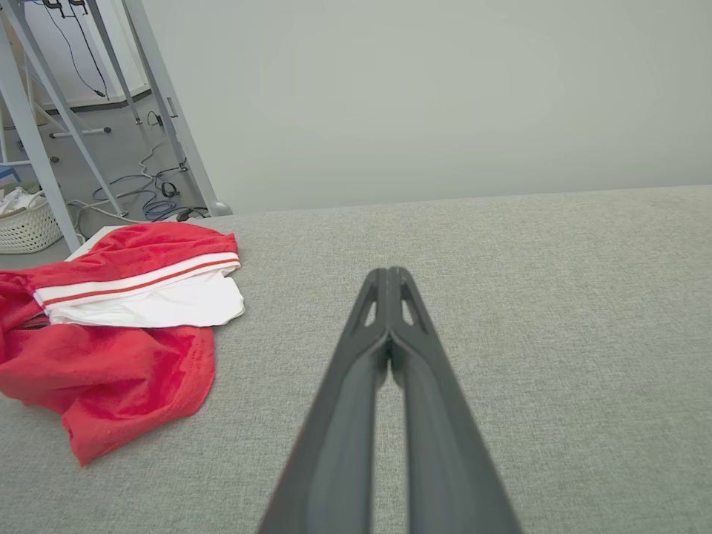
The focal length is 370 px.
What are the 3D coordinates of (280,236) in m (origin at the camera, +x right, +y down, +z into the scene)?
(-0.085, -0.035, 0.414)

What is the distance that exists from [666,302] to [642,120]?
0.440 m

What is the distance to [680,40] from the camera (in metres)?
0.464

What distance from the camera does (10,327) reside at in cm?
24.2

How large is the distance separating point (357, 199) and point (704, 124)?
0.601 meters

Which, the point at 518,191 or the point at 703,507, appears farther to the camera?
the point at 518,191

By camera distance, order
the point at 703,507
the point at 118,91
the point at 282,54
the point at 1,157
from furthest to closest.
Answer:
the point at 118,91
the point at 1,157
the point at 282,54
the point at 703,507

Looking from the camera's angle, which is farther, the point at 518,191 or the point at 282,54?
the point at 518,191

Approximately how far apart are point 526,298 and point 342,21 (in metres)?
0.479

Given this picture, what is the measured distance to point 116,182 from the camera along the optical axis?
155.9cm

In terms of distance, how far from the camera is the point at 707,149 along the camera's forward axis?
0.556 m

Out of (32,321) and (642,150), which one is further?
(642,150)

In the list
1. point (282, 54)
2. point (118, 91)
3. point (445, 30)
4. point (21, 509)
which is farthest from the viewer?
point (118, 91)

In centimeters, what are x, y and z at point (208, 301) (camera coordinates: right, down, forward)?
(-12.4, 2.9, 31.1)

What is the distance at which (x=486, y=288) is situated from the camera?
30.3 centimetres

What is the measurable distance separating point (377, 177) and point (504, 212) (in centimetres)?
31.7

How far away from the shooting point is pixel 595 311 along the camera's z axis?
27.0cm

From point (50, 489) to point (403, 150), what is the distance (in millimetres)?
603

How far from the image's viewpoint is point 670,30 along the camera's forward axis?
18.04 inches

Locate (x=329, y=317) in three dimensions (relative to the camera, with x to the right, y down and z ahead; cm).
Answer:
(-2.2, 4.2, 30.0)

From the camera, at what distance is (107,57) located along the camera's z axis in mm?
2120

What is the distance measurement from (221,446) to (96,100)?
9.321 ft

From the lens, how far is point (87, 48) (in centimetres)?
202.3
